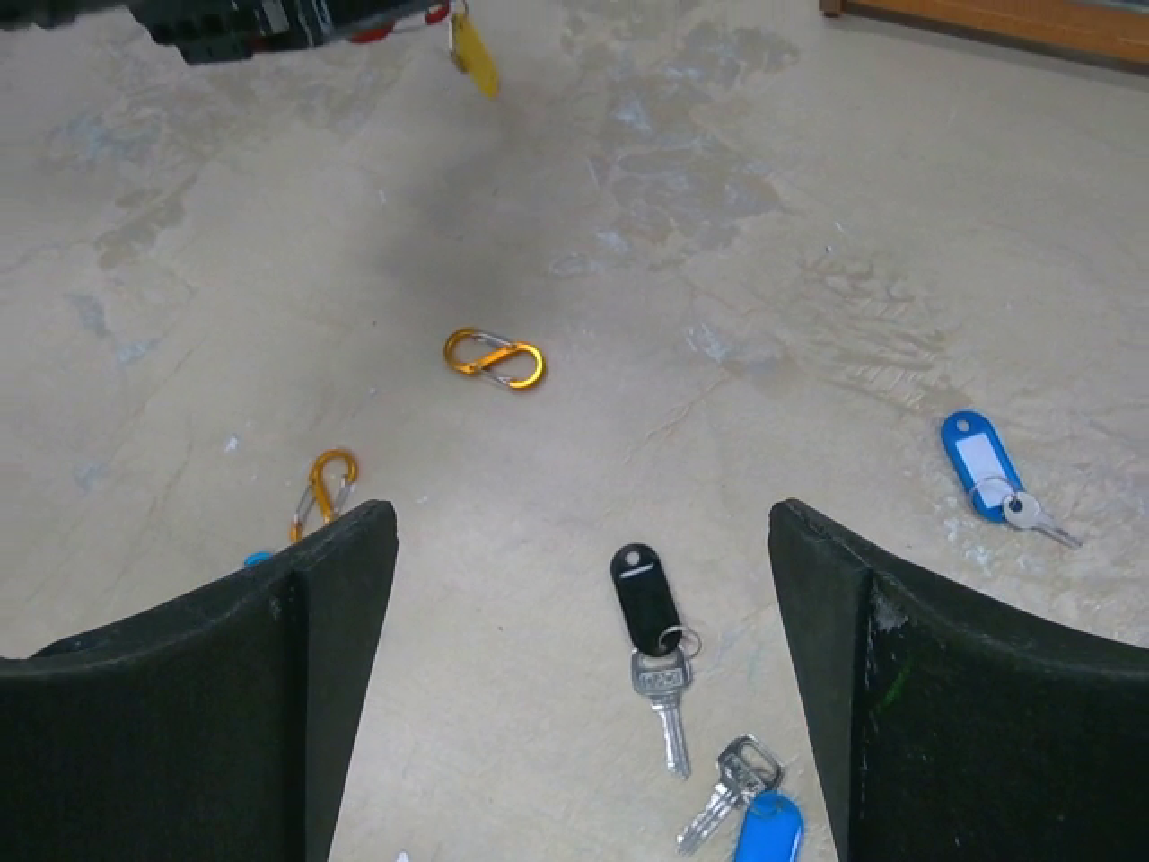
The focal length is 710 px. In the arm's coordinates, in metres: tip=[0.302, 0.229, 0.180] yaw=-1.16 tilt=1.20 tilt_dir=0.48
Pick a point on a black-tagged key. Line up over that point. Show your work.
Black-tagged key: pixel (636, 566)
Spot straight below the gripper: (652, 585)
Error right in the image ≈ -0.007 m
Error up in the image ≈ 0.007 m
Image right, in the arm's axes = (cos(yaw), sin(yaw)) = (cos(-1.16), sin(-1.16)) = (0.399, -0.917)
Image up, in the arm's axes = (-sin(yaw), cos(yaw)) = (0.917, 0.399)
Move = error right * image right + error up * image up = -0.007 * (0.399, -0.917) + 0.007 * (0.917, 0.399) = (0.004, 0.009) m
Target = tip + move = (0.302, 0.229) + (0.004, 0.009) = (0.306, 0.238) m
Length of the move = sqrt(0.004^2 + 0.009^2) = 0.010 m
Lined up before the move (within 0.02 m)? 0.010 < 0.02, so yes
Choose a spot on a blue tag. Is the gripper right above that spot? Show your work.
Blue tag: pixel (772, 826)
Spot straight below the gripper: (652, 585)
Error right in the image ≈ 0.043 m
Error up in the image ≈ -0.093 m
Image right, in the arm's axes = (cos(yaw), sin(yaw)) = (cos(-1.16), sin(-1.16)) = (0.399, -0.917)
Image up, in the arm's axes = (-sin(yaw), cos(yaw)) = (0.917, 0.399)
Move = error right * image right + error up * image up = 0.043 * (0.399, -0.917) + (-0.093) * (0.917, 0.399) = (-0.068, -0.077) m
Target = tip + move = (0.302, 0.229) + (-0.068, -0.077) = (0.234, 0.152) m
Length of the move = sqrt((-0.068)^2 + (-0.077)^2) = 0.103 m
Lined up (within 0.02 m)? 0.103 >= 0.02, so no
